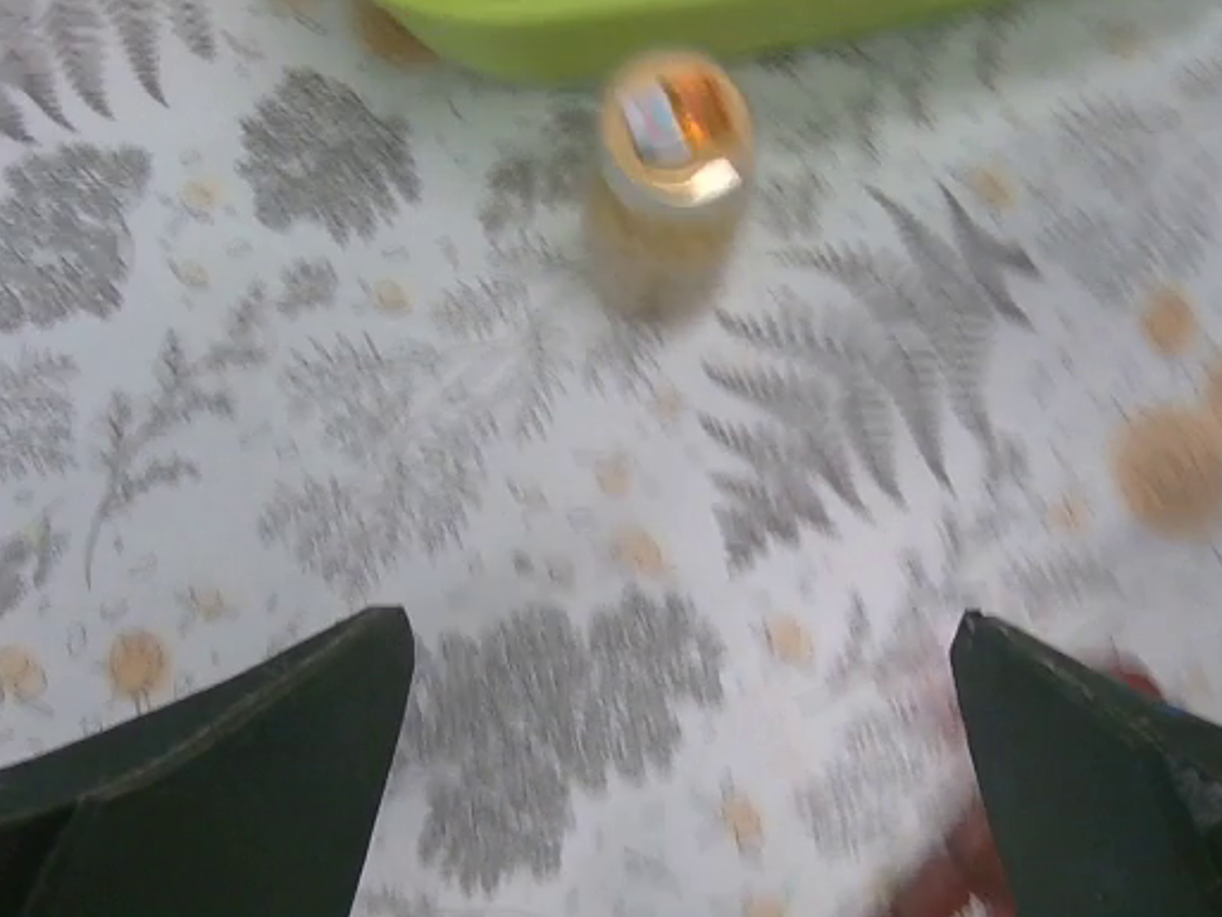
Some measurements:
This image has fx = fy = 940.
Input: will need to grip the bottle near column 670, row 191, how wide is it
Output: 1.6 inches
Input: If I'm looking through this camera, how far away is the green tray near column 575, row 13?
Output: 9.7 inches
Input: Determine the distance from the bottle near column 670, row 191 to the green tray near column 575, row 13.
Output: 2.5 inches
